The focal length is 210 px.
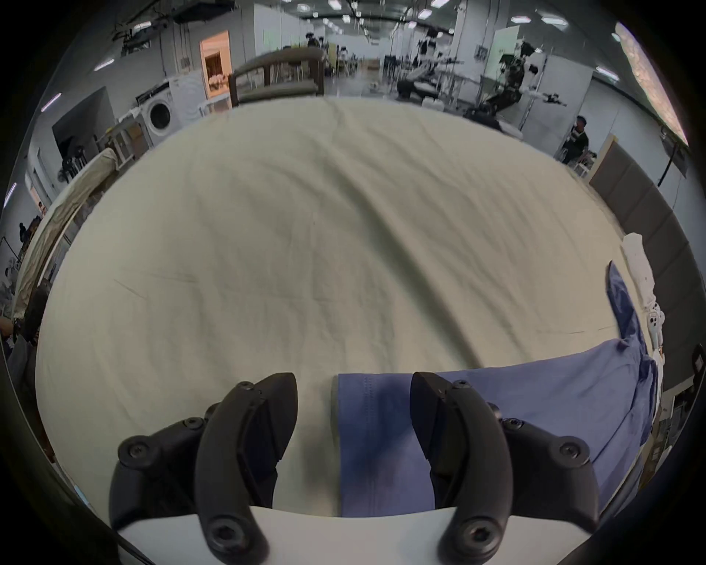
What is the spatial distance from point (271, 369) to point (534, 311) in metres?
0.22

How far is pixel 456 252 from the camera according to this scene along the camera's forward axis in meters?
0.17

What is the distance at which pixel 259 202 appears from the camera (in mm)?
186

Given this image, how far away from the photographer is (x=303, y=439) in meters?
0.10

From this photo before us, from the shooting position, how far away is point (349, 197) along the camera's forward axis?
19.3 centimetres

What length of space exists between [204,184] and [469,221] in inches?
12.72

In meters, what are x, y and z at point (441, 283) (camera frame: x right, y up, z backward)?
(0.067, 0.000, -0.149)

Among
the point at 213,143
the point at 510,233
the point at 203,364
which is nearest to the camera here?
the point at 203,364

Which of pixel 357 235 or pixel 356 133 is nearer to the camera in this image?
pixel 357 235

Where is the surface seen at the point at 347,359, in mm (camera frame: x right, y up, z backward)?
(-3, -45, -118)

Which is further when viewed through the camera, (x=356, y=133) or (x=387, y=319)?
(x=356, y=133)

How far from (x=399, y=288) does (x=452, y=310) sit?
4.2cm

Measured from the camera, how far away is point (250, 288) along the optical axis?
138 millimetres

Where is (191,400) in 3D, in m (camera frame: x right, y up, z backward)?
(-0.105, -0.076, -0.094)

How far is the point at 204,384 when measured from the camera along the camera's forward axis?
0.331 ft

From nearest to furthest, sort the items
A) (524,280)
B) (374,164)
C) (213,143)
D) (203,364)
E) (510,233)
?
(203,364) < (524,280) < (510,233) < (374,164) < (213,143)

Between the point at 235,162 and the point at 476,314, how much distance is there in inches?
13.37

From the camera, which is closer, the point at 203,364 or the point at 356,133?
the point at 203,364

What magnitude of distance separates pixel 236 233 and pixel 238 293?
6.3 cm

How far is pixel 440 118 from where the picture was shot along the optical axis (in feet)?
1.41

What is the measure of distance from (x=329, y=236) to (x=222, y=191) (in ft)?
0.51

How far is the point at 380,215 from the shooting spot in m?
0.18

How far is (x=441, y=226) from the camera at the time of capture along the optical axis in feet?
0.60
